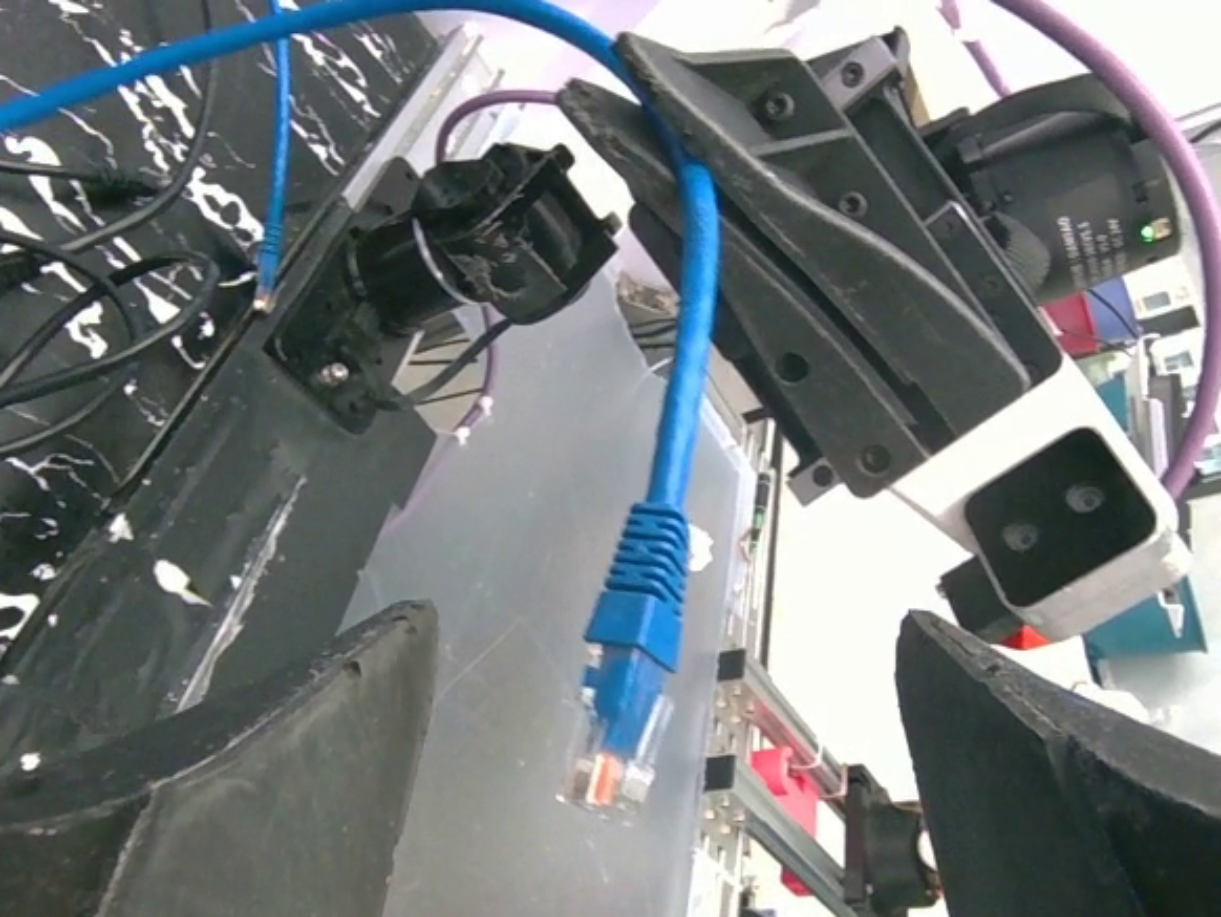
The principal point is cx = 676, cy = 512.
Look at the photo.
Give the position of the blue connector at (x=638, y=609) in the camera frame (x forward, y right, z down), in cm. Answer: (12.1, -0.5, 1.3)
